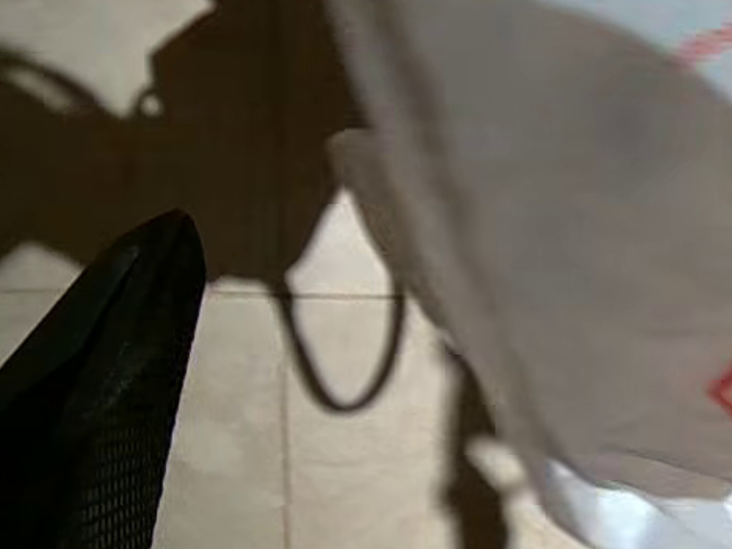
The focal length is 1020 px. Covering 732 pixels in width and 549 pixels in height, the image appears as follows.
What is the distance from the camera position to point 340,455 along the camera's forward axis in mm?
576

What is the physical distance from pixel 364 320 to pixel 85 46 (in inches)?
7.67

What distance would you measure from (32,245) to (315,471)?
19.2 centimetres

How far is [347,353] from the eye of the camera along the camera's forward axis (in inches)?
21.99

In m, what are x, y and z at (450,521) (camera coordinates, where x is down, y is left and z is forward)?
(0.142, -0.049, 0.584)

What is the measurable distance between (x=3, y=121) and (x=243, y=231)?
12.7cm

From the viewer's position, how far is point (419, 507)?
1.912 feet

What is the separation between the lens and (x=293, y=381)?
565mm

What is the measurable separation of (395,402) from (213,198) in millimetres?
147

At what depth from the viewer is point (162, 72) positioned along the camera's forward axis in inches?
20.53

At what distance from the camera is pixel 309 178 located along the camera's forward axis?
1.749 feet

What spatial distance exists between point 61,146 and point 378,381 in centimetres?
20.2

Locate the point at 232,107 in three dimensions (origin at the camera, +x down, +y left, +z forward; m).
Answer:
(-0.084, 0.066, 0.525)

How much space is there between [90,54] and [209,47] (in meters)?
0.058

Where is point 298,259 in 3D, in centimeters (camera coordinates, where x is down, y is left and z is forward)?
(-0.8, 3.4, 54.5)

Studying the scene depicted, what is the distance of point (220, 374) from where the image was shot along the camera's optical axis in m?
0.566

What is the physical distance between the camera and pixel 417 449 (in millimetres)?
573

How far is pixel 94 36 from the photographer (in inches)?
20.39
